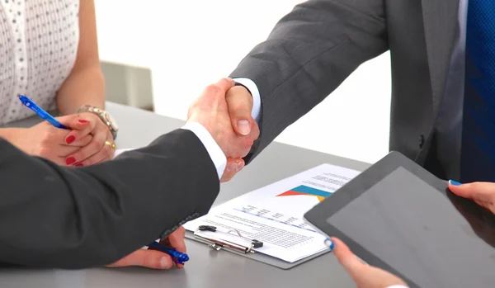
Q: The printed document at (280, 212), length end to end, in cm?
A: 28.2 centimetres.
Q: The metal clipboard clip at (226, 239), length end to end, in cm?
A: 10.4 centimetres.
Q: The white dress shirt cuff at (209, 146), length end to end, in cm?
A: 8.4 centimetres.
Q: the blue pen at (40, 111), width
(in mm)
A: 12 millimetres.
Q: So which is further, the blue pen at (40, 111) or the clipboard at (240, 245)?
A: The blue pen.
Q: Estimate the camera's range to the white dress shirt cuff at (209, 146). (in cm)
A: 145.6 centimetres.
